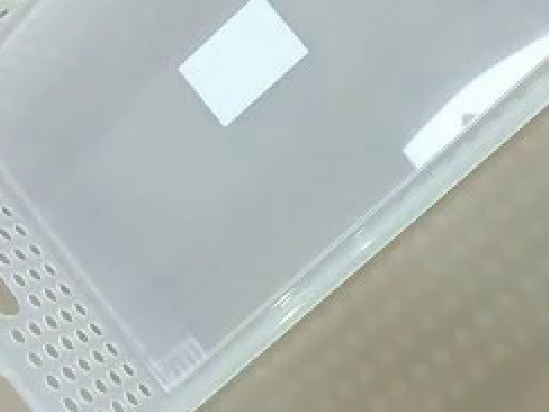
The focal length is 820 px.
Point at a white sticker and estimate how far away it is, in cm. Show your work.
Location: (253, 50)
Edges: (201, 97), (284, 21)
Size in the image = sqrt((284 - 201)**2 + (97 - 21)**2) = 113 px
Real size ~ 4.9 cm
Distance from the camera = focal length * real size / size in the image = 820 * 4.9 / 113 = 35.6 cm
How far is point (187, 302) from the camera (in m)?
0.362
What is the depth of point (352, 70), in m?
0.340
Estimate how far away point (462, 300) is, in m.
0.339
